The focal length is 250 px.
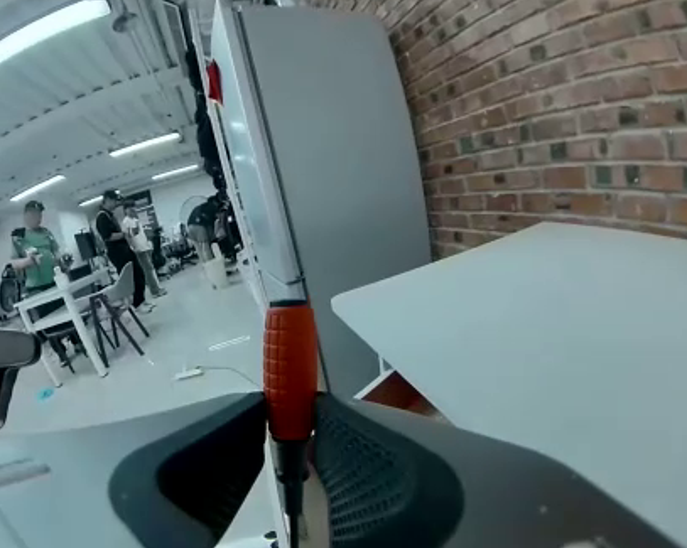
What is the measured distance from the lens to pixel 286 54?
0.590 m

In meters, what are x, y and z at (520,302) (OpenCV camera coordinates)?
(0.215, 0.032, 0.287)

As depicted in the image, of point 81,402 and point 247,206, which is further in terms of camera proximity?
point 81,402

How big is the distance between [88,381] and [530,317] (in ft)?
8.599

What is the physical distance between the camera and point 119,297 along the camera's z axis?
5.294ft

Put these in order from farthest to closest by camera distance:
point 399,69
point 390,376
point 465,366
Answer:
point 399,69, point 390,376, point 465,366

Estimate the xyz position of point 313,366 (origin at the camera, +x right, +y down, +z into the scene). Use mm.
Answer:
(-12, 40, 104)

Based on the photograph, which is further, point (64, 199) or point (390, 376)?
point (64, 199)

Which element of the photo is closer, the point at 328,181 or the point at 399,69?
the point at 328,181

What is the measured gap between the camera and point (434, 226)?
99.5 cm

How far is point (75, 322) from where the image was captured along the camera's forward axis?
1.261 meters

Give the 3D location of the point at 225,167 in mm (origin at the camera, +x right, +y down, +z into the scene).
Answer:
(-532, -503, 1055)

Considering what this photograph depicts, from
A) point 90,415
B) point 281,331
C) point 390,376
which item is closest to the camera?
point 281,331

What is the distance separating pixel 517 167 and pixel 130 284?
259.2cm

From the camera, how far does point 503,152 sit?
647 mm

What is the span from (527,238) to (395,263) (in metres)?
0.434

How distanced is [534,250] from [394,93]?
0.673 metres

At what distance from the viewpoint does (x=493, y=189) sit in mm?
720

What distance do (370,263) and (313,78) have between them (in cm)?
58.9

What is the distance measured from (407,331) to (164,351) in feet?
7.202

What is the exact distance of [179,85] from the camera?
239.3cm

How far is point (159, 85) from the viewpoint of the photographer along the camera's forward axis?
224.7 cm

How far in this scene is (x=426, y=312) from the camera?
1.010 ft
